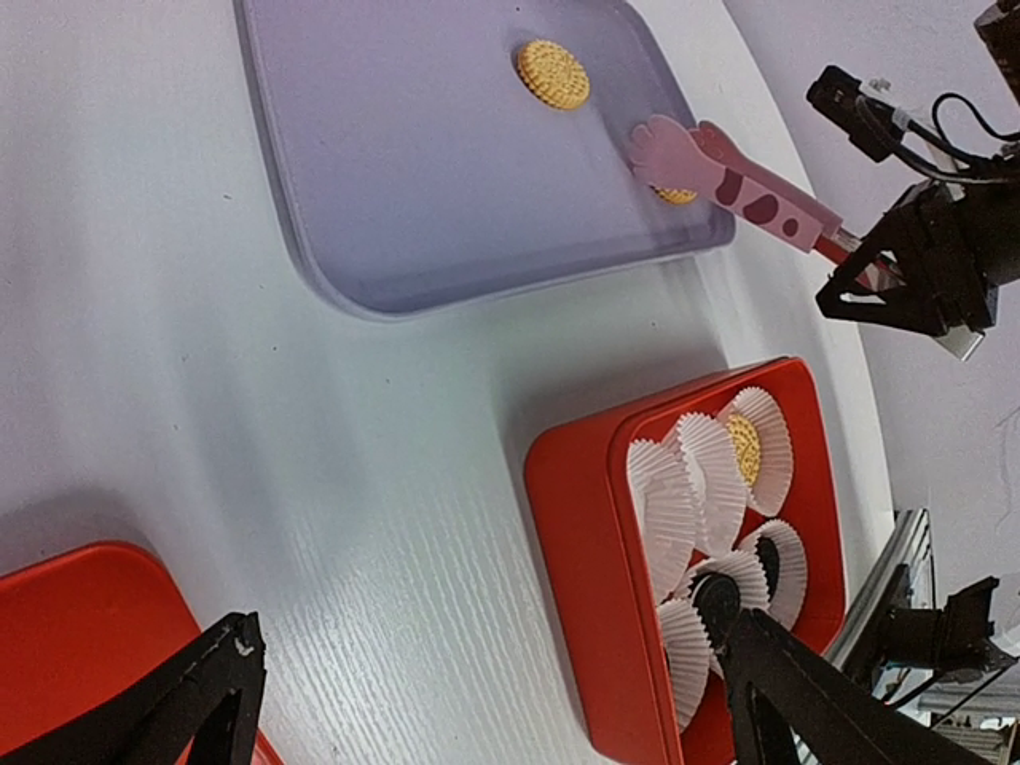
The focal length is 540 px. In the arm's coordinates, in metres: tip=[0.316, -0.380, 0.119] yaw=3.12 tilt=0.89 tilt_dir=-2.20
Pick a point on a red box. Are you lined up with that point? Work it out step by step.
Red box: at (576, 470)
Spot straight below the gripper: (320, 582)
Offset right in the picture ≈ 0.088 m
Offset up in the picture ≈ 0.044 m
Picture right, in the arm's axes = (cos(yaw), sin(yaw)) = (cos(3.12), sin(3.12)) = (-1.000, 0.022)
Picture up, in the arm's axes = (-sin(yaw), cos(yaw)) = (-0.022, -1.000)
Move = offset right × picture right + offset up × picture up = 0.088 × (-1.000, 0.022) + 0.044 × (-0.022, -1.000) = (-0.089, -0.042) m
Target = tip + move = (0.316, -0.380) + (-0.089, -0.042) = (0.227, -0.422) m
Length of the move = √((-0.089)² + (-0.042)²) = 0.098 m
Lined up (within 0.02 m)? 0.098 ≥ 0.02, so no
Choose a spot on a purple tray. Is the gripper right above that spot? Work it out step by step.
Purple tray: at (434, 187)
Spot straight below the gripper: (320, 582)
Offset right in the picture ≈ 0.036 m
Offset up in the picture ≈ 0.168 m
Picture right, in the arm's axes = (cos(yaw), sin(yaw)) = (cos(3.12), sin(3.12)) = (-1.000, 0.022)
Picture up, in the arm's axes = (-sin(yaw), cos(yaw)) = (-0.022, -1.000)
Move = offset right × picture right + offset up × picture up = 0.036 × (-1.000, 0.022) + 0.168 × (-0.022, -1.000) = (-0.040, -0.167) m
Target = tip + move = (0.316, -0.380) + (-0.040, -0.167) = (0.276, -0.547) m
Length of the move = √((-0.040)² + (-0.167)²) = 0.172 m
Lined up (within 0.02 m)? 0.172 ≥ 0.02, so no
